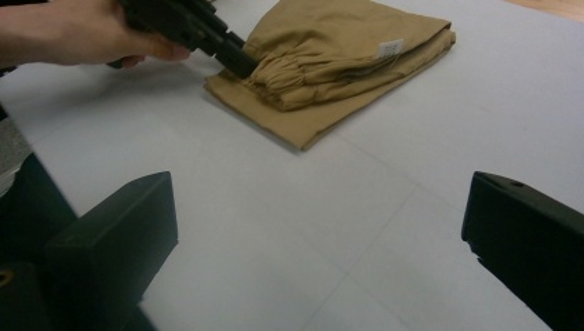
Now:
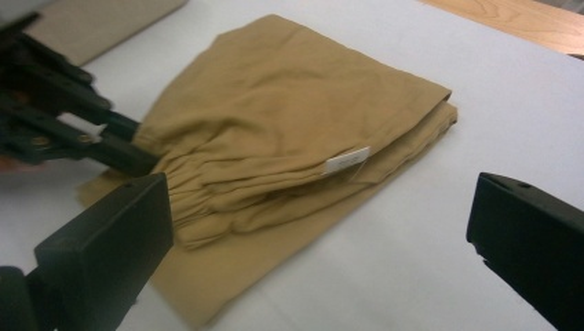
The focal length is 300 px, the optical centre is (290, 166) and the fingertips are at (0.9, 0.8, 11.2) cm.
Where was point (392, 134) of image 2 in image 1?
[414, 42]
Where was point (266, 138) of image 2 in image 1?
[333, 45]
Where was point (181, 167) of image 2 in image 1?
[279, 61]
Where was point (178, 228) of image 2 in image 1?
[281, 94]
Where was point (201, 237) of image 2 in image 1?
[296, 101]
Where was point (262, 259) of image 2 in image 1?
[335, 114]
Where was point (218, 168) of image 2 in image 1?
[308, 57]
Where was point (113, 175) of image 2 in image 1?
[227, 75]
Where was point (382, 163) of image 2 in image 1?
[408, 62]
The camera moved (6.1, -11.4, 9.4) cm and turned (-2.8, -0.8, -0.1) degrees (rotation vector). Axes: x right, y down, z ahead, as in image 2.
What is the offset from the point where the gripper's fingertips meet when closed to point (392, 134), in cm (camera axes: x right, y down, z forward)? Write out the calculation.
In image 1: (414, 42)
Lens distortion: small
Without the rotation = (414, 42) rotated by (2.8, 0.8, 0.1) degrees = (422, 24)
Shift in y = 24 - 134 = -110 px
Pixels from centre = 24 - 166 = -142 px
Depth = (focal length × move down - pixels from centre × move ahead) / shift = (300 × (-11.4) - (-142) × 9.4) / (-110) = (-3420 - (-1334.8)) / (-110) = -2085.2 / (-110) = 19.0 cm
Right of the camera = (x - centre x) × depth / focal length = (392 - 290) × 19.0 / 300 = 6.5 cm
Down from the camera = (y - centre y) × depth / focal length = (134 - 166) × 19.0 / 300 = -2.0 cm
From the fingertips = (right, down, depth) - fingertips = (6.5, -2.0, 19.0) - (0.9, 0.8, 11.2) = (5.6, -2.8, 7.8) cm
Between the fingers? no
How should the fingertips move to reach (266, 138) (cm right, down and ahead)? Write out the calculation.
In image 1: (333, 45)
Lens distortion: small
Without the rotation = (333, 45) rotated by (2.8, 0.8, 0.1) degrees = (338, 27)
Shift in y = 27 - 138 = -111 px
Pixels from centre = 27 - 166 = -139 px
Depth = (focal length × move down - pixels from centre × move ahead) / shift = (300 × (-11.4) - (-139) × 9.4) / (-111) = (-3420 - (-1306.6)) / (-111) = -2113.4 / (-111) = 19.0 cm
Right of the camera = (x - centre x) × depth / focal length = (266 - 290) × 19.0 / 300 = -1.5 cm
Down from the camera = (y - centre y) × depth / focal length = (138 - 166) × 19.0 / 300 = -1.8 cm
From the fingertips = (right, down, depth) - fingertips = (-1.5, -1.8, 19.0) - (0.9, 0.8, 11.2) = (-2.4, -2.6, 7.8) cm
Between the fingers? no
